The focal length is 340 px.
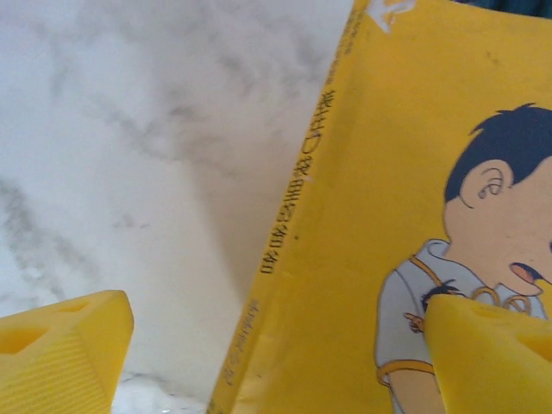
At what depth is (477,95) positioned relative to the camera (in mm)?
99

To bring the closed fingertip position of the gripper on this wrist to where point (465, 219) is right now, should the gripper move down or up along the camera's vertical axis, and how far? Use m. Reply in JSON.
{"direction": "up", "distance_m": 0.026}

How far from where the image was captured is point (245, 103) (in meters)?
0.194

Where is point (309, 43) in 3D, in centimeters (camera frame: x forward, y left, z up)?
(21.9, -2.2, 10.5)

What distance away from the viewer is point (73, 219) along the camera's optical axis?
14.8cm

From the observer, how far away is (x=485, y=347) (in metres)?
0.069

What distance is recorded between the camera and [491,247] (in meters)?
0.096

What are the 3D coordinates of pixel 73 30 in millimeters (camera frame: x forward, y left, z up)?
(146, 88, 76)

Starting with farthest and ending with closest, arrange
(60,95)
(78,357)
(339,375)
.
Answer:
(60,95) > (339,375) > (78,357)

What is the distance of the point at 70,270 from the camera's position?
14.8 centimetres

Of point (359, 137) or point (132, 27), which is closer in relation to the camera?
point (359, 137)

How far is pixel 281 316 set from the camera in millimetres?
92

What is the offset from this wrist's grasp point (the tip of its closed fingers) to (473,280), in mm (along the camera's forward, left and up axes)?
(0, -56, 8)

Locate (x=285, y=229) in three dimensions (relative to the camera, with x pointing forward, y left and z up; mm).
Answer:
(95, -3, -7)

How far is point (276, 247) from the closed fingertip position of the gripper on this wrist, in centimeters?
1.8

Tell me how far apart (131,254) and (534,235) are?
0.159 metres

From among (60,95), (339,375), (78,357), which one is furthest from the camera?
(60,95)

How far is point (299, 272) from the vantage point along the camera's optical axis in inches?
3.66

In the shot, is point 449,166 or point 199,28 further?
point 199,28

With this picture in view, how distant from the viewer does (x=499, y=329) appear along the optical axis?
0.070 m

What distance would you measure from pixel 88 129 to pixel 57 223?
43mm

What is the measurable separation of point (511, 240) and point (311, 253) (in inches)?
2.29

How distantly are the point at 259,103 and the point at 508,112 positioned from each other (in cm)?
13.1

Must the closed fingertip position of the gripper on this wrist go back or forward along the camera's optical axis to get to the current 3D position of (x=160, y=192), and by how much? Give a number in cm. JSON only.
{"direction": "forward", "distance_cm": 7.3}

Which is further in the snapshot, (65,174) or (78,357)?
(65,174)

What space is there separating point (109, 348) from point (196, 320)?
10.1 cm

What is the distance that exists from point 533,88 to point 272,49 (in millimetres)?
143
